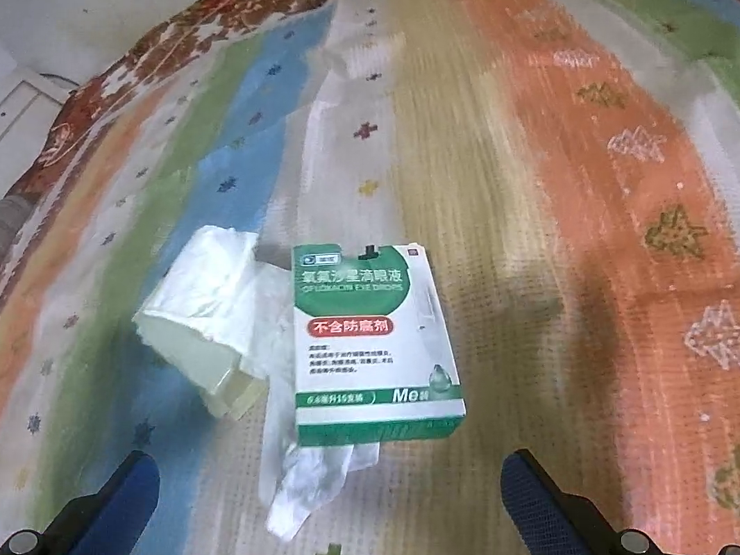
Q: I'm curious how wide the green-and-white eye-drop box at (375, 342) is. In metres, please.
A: 0.070 metres or so.
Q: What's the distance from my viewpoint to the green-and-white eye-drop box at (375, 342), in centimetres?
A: Roughly 18.4 centimetres from the viewpoint.
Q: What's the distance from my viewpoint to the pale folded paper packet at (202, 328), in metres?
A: Approximately 0.207 metres.
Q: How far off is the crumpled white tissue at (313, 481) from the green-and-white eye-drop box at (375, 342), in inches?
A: About 2.6 inches apart.
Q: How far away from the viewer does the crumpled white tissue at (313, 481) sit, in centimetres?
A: Estimated at 17.6 centimetres.
